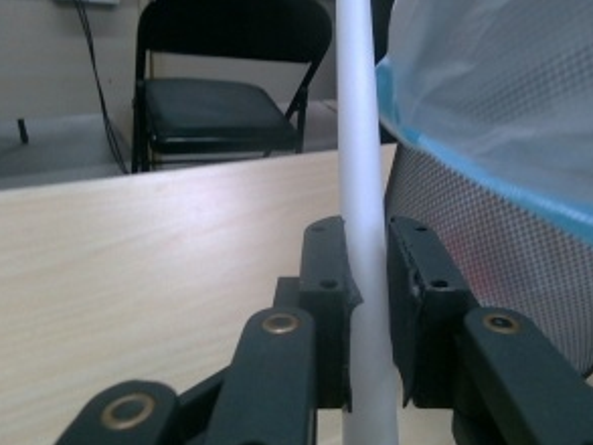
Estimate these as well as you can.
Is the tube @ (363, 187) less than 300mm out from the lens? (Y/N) Y.
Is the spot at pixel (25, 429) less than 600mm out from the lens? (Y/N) Y.
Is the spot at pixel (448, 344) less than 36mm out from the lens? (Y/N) N.
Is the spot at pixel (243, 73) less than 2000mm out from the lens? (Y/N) Y.
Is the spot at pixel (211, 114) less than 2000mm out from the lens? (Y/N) Y.
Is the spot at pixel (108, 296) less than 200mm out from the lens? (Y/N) N.
